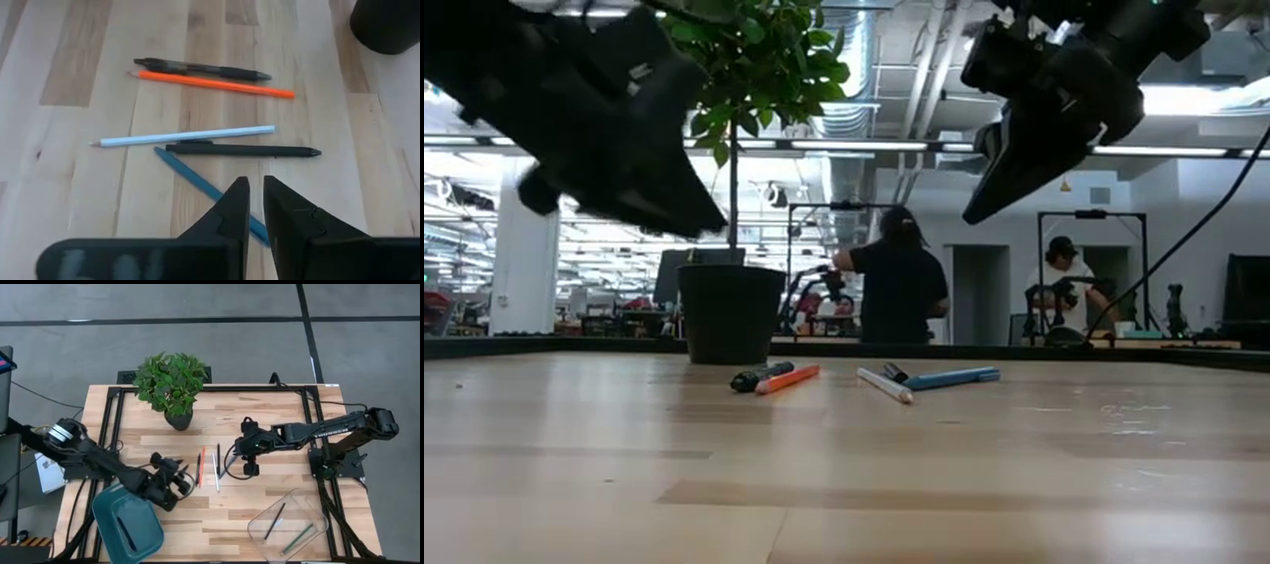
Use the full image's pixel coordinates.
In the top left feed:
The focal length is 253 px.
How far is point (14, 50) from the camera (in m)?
0.257
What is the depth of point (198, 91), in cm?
26.0
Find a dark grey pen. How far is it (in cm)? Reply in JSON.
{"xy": [200, 70], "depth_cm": 26.5}
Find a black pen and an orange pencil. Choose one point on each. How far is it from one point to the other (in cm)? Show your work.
Black pen: at (243, 149), depth ~ 23.7 cm
Orange pencil: at (216, 83), depth ~ 26.0 cm
Difference in the image plane ~ 7.3 cm
Depth difference = 26.0 - 23.7 = 2.3 cm
Straight-line distance = sqrt(difference in the image plane**2 + depth difference**2) = sqrt(7.3**2 + 2.3**2) = 7.7 cm
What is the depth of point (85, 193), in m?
0.216
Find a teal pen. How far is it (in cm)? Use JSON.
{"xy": [208, 191], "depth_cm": 22.1}
